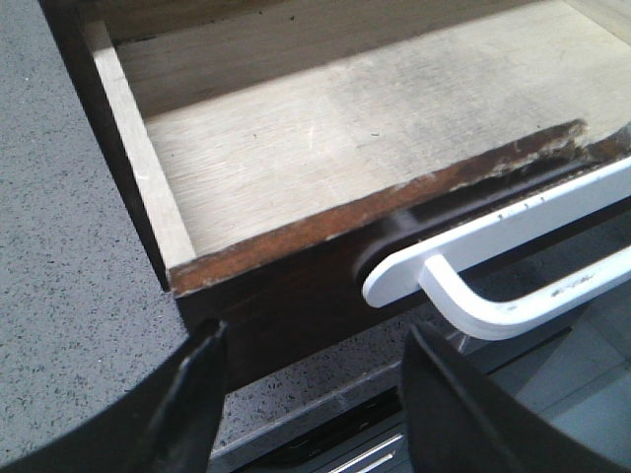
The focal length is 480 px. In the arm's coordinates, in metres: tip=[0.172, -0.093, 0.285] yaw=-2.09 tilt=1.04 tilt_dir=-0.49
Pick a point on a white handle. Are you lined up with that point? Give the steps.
White handle: at (485, 319)
Where the gripper would land, going straight down: (316, 438)
Error right in the picture ≈ 0.051 m
Error up in the picture ≈ 0.021 m
Picture right, in the arm's axes = (cos(yaw), sin(yaw)) = (cos(-2.09), sin(-2.09)) = (-0.496, -0.868)
Picture up, in the arm's axes = (-sin(yaw), cos(yaw)) = (0.868, -0.496)
Move = error right × picture right + error up × picture up = 0.051 × (-0.496, -0.868) + 0.021 × (0.868, -0.496) = (-0.007, -0.055) m
Goal = tip + move = (0.172, -0.093) + (-0.007, -0.055) = (0.165, -0.148) m
Distance to move = √((-0.007)² + (-0.055)²) = 0.055 m
Lined up (within 0.02 m)? 0.055 ≥ 0.02, so no
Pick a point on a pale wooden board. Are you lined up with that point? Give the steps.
Pale wooden board: at (270, 135)
Where the gripper would land, going straight down: (316, 438)
Error right in the picture ≈ -0.025 m
Error up in the picture ≈ 0.155 m
Picture right, in the arm's axes = (cos(yaw), sin(yaw)) = (cos(-2.09), sin(-2.09)) = (-0.496, -0.868)
Picture up, in the arm's axes = (-sin(yaw), cos(yaw)) = (0.868, -0.496)
Move = error right × picture right + error up × picture up = -0.025 × (-0.496, -0.868) + 0.155 × (0.868, -0.496) = (0.147, -0.055) m
Goal = tip + move = (0.172, -0.093) + (0.147, -0.055) = (0.319, -0.148) m
Distance to move = √(0.147² + (-0.055)²) = 0.157 m
Lined up (within 0.02 m)? 0.157 ≥ 0.02, so no
